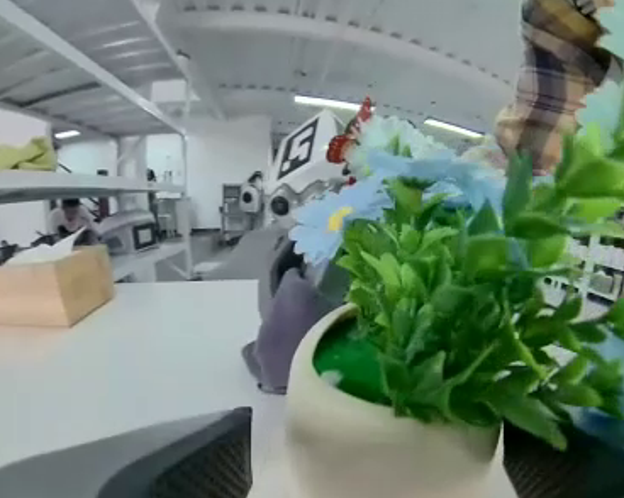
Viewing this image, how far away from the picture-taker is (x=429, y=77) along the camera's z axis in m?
3.083

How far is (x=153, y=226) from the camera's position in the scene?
1.633 m

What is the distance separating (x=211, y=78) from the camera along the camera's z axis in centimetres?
371.2

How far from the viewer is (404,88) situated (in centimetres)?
360.1

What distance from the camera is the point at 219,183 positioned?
5.138 m

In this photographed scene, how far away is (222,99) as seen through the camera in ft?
14.008

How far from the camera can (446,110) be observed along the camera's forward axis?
13.278 ft

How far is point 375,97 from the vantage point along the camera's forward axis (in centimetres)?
412.0
